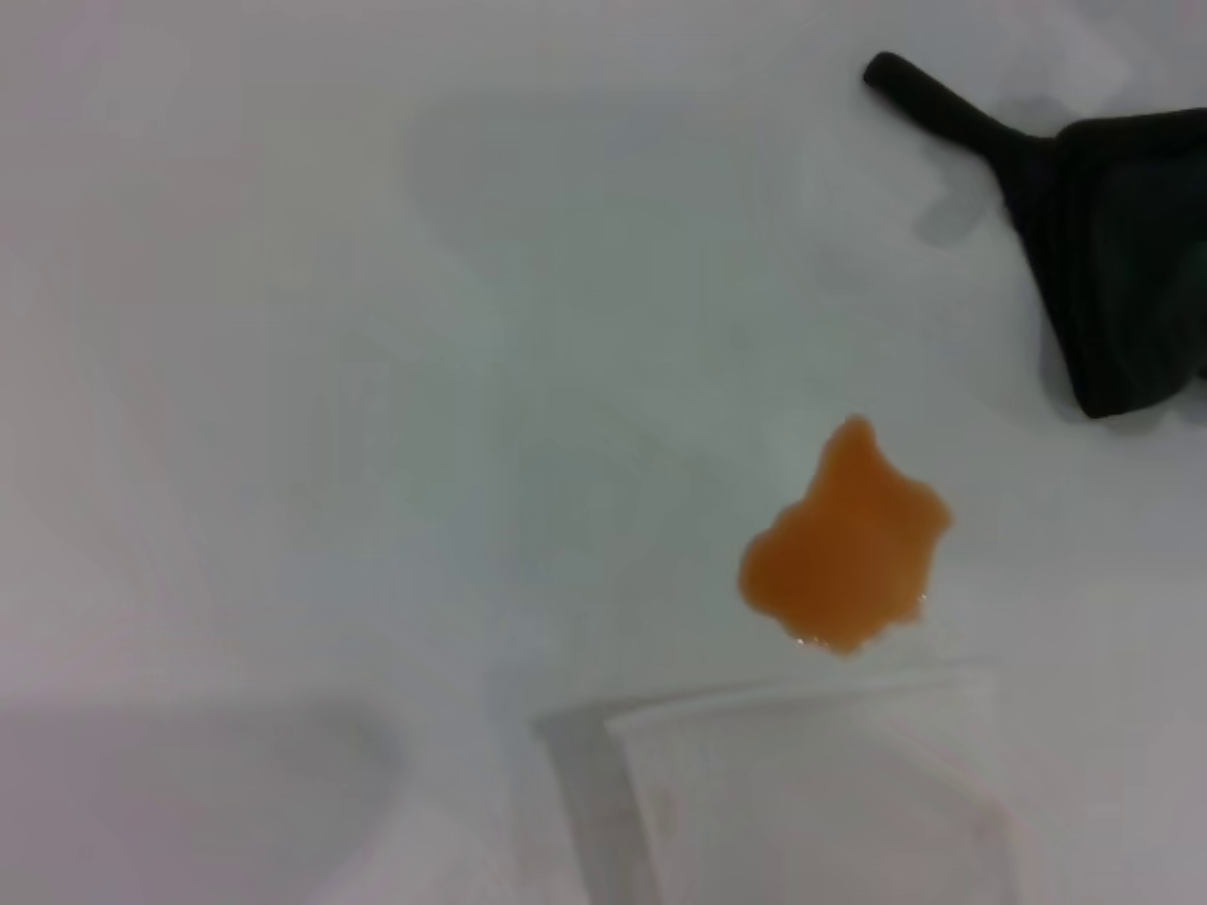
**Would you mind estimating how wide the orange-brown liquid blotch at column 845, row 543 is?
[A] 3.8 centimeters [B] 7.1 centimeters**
[A]

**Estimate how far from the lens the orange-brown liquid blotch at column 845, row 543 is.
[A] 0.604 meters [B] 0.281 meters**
[B]

